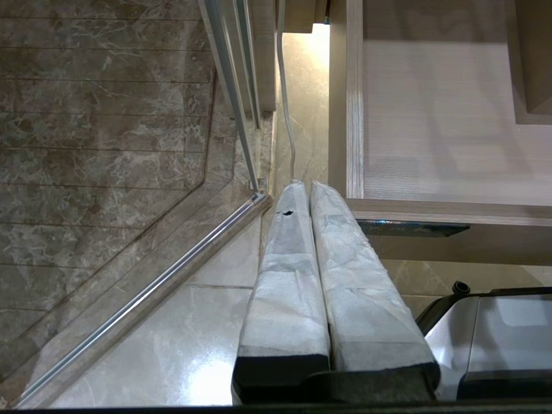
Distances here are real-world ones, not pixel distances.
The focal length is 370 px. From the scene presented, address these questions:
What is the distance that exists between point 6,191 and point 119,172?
22.2 centimetres

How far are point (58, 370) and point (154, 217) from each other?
0.306 metres

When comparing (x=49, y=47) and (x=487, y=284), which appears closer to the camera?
(x=487, y=284)

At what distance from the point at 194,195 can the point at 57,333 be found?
0.348m

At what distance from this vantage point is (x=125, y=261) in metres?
0.694

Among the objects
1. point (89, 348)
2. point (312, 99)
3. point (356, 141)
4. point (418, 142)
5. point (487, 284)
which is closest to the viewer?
point (356, 141)

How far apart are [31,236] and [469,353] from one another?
29.59 inches

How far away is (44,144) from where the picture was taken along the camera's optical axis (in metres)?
0.765

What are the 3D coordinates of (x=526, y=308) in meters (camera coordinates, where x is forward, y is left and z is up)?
(0.454, -0.304, -0.123)

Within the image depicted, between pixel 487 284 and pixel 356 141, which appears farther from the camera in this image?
pixel 487 284

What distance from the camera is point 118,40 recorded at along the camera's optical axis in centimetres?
84.0

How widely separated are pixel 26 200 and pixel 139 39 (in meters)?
0.420

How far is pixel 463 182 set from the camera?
48.4cm

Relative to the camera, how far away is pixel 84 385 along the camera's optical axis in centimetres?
65.6

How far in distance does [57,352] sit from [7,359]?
10.7 cm

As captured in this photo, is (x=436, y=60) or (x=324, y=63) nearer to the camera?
(x=436, y=60)

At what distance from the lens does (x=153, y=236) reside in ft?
2.327

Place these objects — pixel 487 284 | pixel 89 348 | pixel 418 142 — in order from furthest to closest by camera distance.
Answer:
pixel 487 284
pixel 89 348
pixel 418 142

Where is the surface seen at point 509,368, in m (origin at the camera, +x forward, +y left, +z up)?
(0.441, -0.276, -0.192)

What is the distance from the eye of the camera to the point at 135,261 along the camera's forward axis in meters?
0.695

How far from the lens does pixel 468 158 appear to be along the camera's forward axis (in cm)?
49.1

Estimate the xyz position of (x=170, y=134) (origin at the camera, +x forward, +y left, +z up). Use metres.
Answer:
(0.774, 0.218, 0.148)

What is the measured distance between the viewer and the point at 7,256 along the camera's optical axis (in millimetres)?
699
